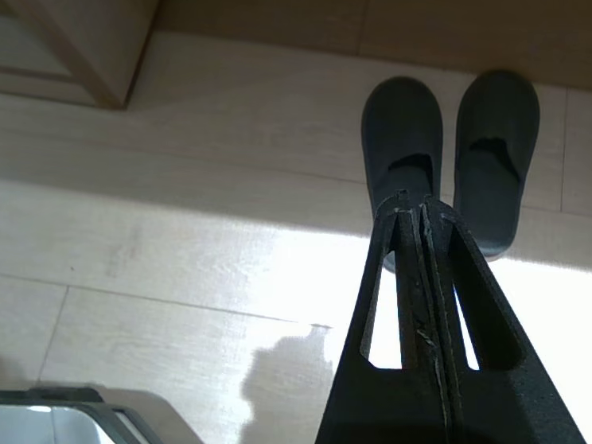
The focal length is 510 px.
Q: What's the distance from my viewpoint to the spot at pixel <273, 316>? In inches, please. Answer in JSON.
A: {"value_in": 25.5}
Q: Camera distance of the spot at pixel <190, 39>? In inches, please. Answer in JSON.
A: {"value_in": 30.7}
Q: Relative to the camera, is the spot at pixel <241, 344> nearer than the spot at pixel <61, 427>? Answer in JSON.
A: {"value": false}
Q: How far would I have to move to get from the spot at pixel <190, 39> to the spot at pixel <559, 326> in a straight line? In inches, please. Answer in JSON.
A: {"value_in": 25.4}
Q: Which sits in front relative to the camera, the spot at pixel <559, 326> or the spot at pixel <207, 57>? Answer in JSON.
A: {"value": "spot at pixel <559, 326>"}
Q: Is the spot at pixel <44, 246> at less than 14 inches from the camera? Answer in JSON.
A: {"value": false}
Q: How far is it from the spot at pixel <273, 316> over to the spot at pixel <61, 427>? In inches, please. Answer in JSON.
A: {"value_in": 11.4}
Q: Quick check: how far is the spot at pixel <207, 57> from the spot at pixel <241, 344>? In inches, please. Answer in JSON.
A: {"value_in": 16.1}
